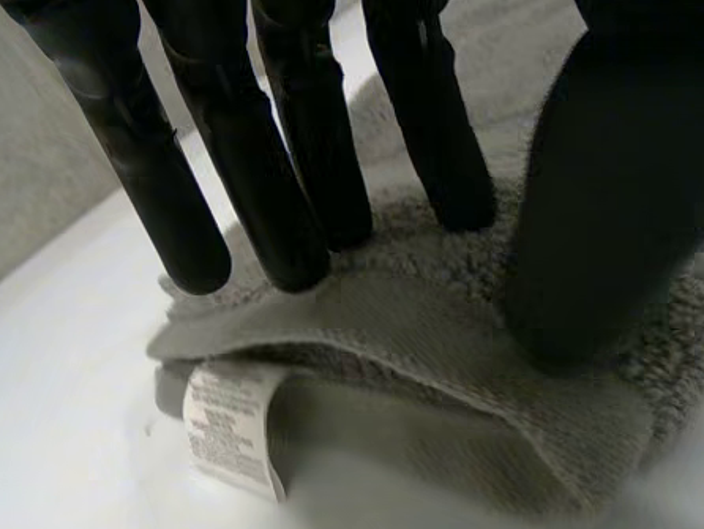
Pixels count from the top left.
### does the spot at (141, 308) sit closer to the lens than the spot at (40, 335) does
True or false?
true

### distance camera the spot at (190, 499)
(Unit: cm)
18.6 centimetres

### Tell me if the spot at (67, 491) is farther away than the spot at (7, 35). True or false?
false

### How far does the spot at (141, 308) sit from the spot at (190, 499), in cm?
18.0 centimetres

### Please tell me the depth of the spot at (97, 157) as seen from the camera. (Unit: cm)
70.4 centimetres

